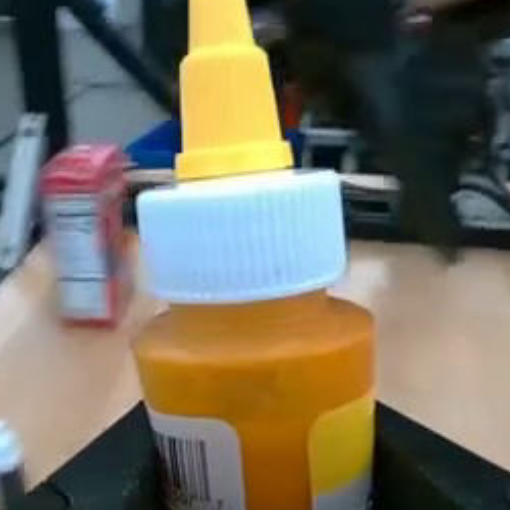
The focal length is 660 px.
- If someone subtracted the length of the white cap near (243,233) from the length of the red carton near (86,168) and got a negative number, did they make an error?
= yes
- Which would take more copies to span the length of a table: the white cap near (243,233) or the red carton near (86,168)?
= the white cap
